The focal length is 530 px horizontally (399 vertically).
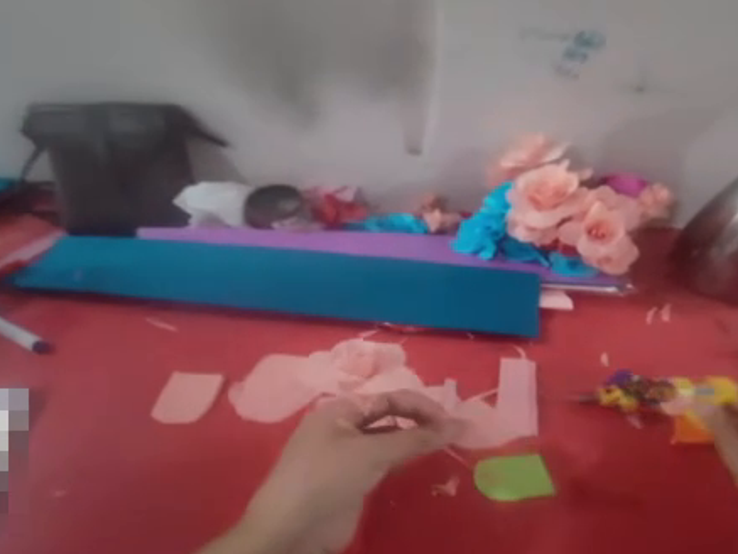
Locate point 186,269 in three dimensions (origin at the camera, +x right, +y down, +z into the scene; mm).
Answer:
(-168, -9, 524)

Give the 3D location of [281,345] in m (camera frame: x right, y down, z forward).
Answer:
(-0.074, 0.080, 0.479)

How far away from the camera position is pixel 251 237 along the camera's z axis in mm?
599

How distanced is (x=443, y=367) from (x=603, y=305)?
8.02 inches

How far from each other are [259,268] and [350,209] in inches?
6.36

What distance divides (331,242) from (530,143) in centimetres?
25.1

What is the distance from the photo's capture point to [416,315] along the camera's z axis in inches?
19.81

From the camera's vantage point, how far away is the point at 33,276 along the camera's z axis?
0.541 meters

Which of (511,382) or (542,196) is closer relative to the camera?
(511,382)

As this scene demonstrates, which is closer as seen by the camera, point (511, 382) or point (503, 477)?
point (503, 477)

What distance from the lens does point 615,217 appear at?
459 millimetres

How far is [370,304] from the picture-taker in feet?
1.665

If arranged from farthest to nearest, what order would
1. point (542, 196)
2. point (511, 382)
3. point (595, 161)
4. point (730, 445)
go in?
1. point (595, 161)
2. point (542, 196)
3. point (511, 382)
4. point (730, 445)

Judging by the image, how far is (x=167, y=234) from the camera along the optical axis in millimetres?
613

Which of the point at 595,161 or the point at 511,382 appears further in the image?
the point at 595,161

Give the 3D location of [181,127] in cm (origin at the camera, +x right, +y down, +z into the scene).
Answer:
(-19.4, -21.1, 59.4)

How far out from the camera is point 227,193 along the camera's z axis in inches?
23.93

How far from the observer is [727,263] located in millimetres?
530

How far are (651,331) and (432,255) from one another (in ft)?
0.790

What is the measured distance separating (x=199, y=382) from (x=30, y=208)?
1.345ft

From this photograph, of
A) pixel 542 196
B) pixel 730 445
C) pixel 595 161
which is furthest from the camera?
pixel 595 161

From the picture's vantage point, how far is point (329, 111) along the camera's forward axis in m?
0.579

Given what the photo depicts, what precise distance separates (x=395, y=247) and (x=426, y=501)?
1.090 ft
